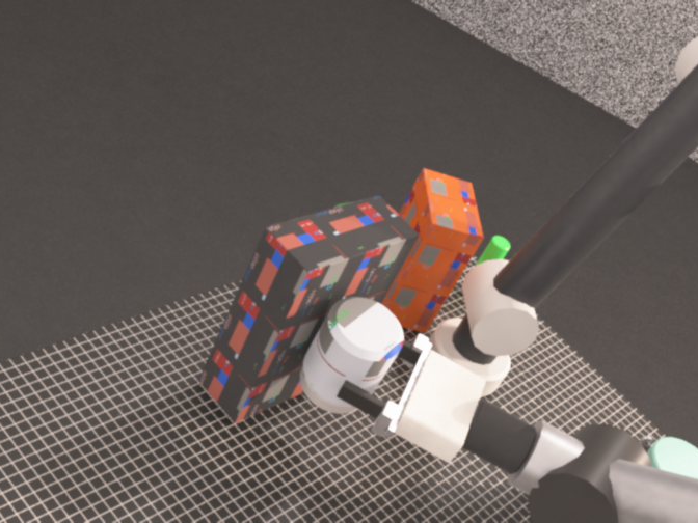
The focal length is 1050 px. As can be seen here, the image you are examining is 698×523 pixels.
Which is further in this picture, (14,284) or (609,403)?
(14,284)

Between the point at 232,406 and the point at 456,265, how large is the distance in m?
0.305

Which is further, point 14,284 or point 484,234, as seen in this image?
point 484,234

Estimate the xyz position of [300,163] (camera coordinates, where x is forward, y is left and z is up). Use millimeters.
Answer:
(2688, 124, 252)

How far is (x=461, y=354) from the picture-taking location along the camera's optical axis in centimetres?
115.6

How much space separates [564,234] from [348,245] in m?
0.247

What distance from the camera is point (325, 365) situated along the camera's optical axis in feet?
3.061

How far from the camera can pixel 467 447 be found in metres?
0.947

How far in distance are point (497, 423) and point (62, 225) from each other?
145.8cm

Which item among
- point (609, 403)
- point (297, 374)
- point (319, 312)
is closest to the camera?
point (319, 312)

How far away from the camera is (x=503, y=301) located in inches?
43.10

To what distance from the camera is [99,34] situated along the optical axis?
2.773 meters

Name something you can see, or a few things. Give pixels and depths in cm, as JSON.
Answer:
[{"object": "jar", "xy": [350, 352], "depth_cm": 90.8}, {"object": "box", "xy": [300, 299], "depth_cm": 91.2}]

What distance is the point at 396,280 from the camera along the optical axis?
117.4 cm

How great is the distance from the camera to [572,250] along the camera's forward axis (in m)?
1.054

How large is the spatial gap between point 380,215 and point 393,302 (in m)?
0.216

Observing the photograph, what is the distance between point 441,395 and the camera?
0.948 meters

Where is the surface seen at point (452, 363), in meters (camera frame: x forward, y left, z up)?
(0.980, -0.097, -0.096)
